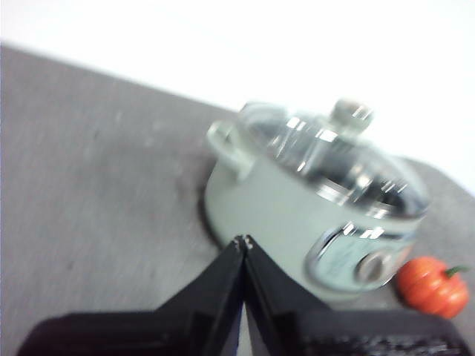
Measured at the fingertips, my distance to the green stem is 42.3cm.
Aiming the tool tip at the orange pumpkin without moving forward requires 23.6cm right and 20.2cm down.
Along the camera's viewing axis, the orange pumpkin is 41.6cm out.
